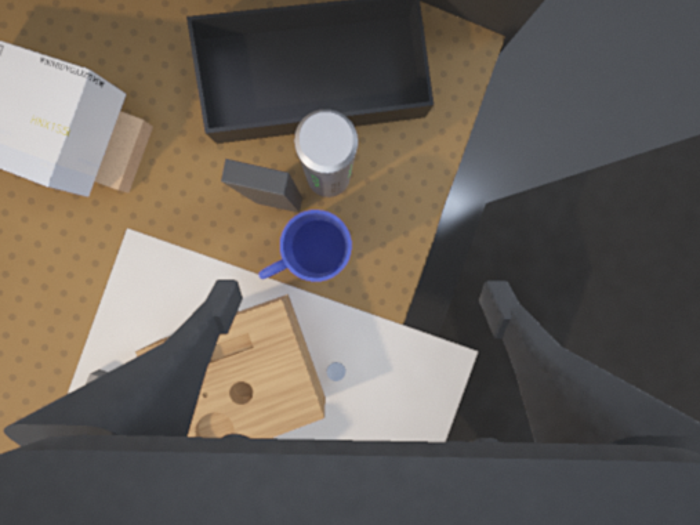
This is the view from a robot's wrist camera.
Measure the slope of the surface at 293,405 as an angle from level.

0°.

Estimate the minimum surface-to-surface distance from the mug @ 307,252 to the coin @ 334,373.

11 cm.

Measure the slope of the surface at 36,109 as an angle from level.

11°.

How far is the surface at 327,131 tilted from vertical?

90°.

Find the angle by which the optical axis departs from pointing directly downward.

4°.

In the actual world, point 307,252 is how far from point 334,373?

16 cm.

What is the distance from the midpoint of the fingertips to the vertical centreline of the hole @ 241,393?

18 cm.

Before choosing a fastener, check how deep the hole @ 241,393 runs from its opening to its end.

2 cm.

